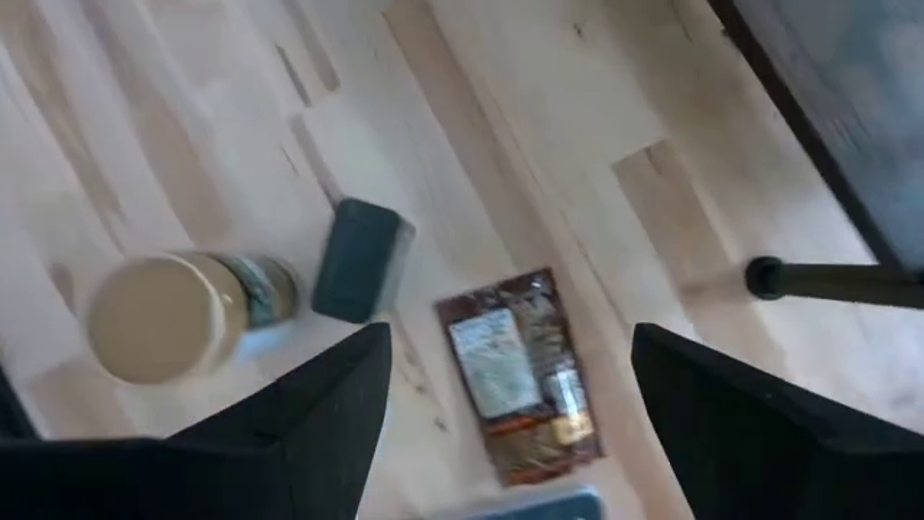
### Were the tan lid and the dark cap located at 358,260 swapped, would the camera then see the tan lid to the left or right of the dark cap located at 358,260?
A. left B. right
B

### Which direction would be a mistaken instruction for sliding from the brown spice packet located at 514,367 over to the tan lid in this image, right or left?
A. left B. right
B

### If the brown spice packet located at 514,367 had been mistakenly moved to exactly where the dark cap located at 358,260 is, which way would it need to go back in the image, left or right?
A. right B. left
A

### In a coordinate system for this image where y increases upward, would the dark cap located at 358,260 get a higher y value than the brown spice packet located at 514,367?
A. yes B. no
A

